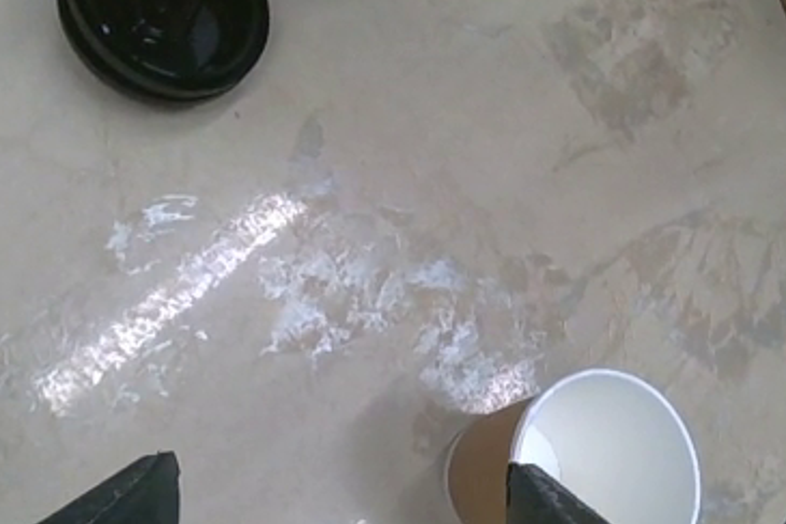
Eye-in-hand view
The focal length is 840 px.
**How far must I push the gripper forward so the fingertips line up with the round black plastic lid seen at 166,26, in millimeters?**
269 mm along the approach axis.

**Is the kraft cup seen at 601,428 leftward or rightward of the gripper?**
Right, I think.

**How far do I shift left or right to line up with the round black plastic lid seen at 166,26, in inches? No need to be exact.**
Best guess: 3 in to the left.

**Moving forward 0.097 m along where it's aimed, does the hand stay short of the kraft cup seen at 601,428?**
Yes

